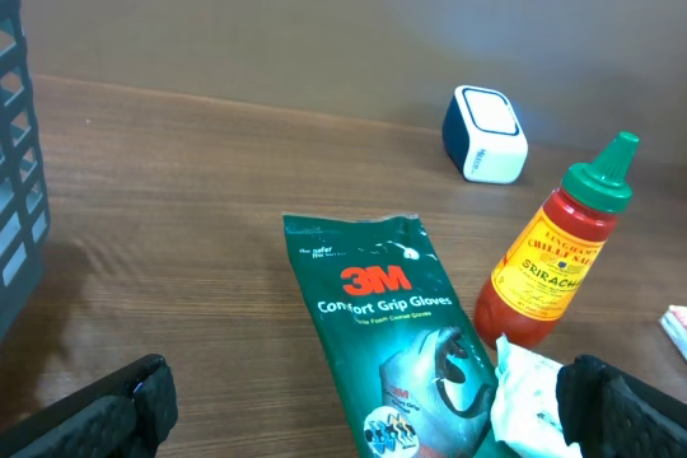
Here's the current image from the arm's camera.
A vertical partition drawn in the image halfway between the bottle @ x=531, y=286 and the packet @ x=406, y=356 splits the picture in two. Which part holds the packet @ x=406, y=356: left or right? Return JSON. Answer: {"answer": "left"}
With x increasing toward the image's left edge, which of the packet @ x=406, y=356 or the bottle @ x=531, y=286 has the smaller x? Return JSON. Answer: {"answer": "the bottle"}
